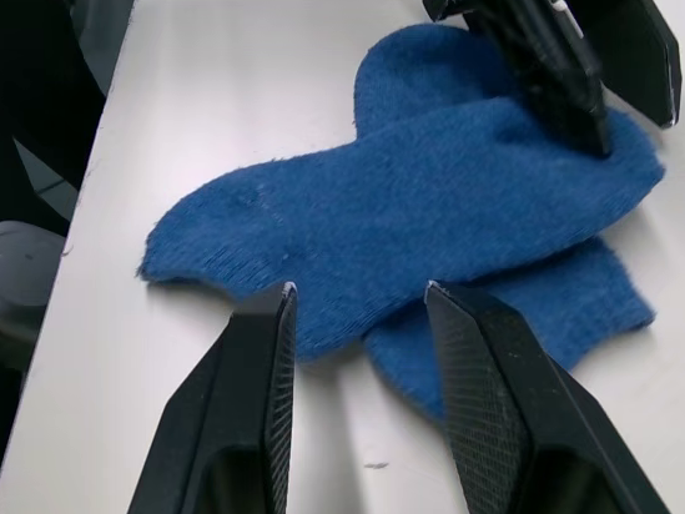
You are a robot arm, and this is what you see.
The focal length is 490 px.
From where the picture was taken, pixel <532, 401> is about 0.064 metres away.
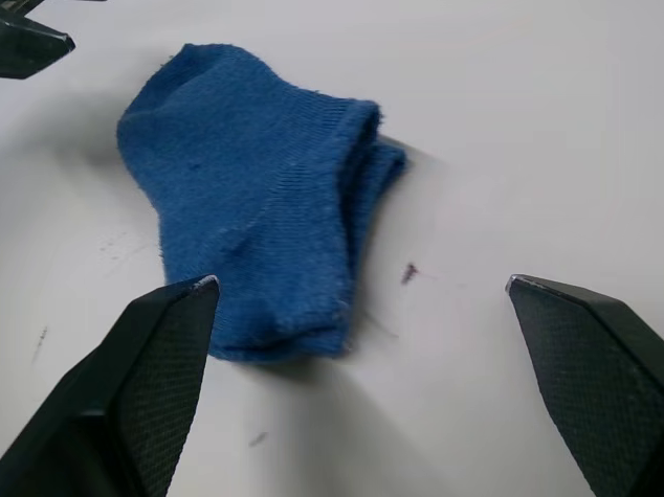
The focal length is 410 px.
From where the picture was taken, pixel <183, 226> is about 0.149 metres away.
